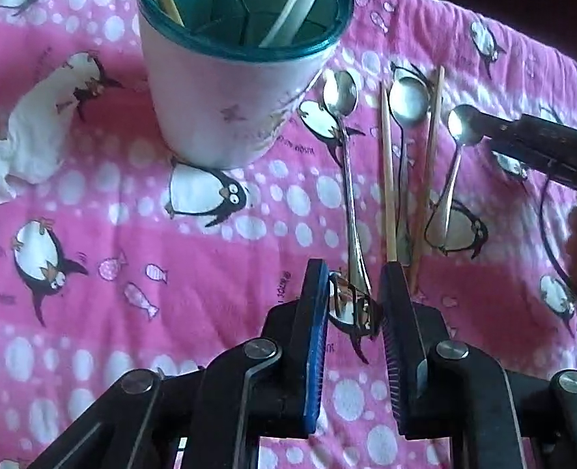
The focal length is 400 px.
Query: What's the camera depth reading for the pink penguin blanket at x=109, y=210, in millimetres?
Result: 229 mm
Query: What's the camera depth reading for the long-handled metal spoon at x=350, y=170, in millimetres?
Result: 289 mm
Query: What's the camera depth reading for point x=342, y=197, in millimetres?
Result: 278 mm
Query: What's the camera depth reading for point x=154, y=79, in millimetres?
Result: 201 mm
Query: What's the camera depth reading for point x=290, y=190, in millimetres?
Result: 270 mm
